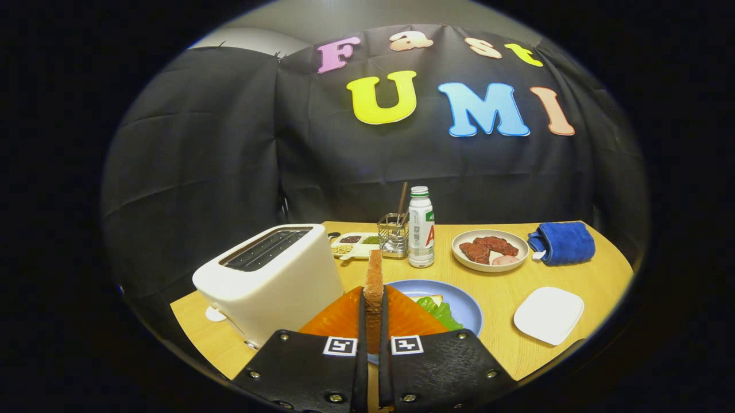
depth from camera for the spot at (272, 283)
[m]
approximately 0.146m
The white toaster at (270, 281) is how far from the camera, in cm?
approximately 14.5cm
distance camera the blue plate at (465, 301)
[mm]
approximately 234mm
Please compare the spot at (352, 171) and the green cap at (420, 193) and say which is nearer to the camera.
the green cap at (420, 193)
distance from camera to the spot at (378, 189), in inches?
approximately 29.1in
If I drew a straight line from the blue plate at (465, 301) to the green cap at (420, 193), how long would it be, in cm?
approximately 25.3cm
